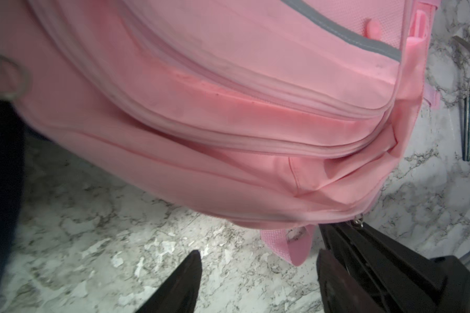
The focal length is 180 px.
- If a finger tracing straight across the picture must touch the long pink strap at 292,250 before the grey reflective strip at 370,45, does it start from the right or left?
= left
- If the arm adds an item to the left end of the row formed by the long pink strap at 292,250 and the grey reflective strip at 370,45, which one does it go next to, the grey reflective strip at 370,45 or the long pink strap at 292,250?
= the long pink strap
